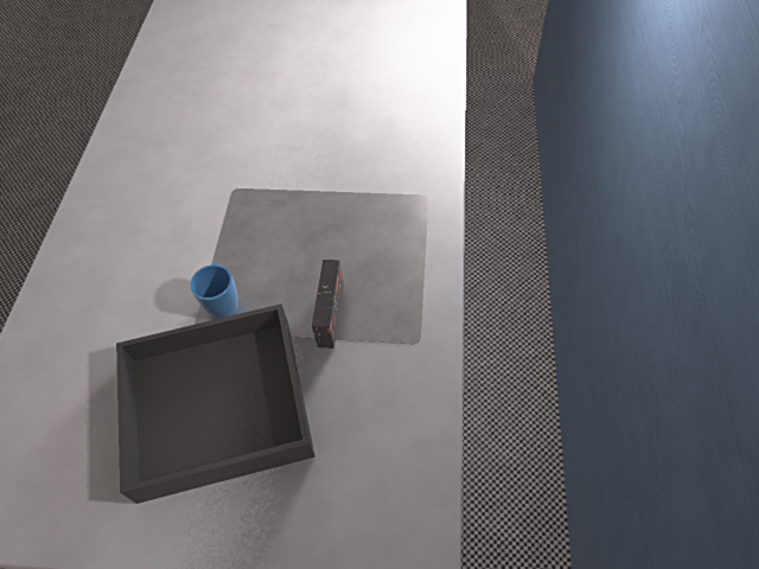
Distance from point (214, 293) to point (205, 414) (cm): 18
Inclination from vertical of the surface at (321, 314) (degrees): 90
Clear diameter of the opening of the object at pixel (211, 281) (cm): 5
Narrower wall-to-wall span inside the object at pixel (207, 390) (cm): 19
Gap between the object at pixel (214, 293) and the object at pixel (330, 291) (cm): 12
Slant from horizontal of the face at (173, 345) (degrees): 88
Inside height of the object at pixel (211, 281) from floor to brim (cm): 6
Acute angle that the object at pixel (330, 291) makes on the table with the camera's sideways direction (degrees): 85
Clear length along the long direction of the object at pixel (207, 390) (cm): 21
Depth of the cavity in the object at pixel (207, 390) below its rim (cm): 4
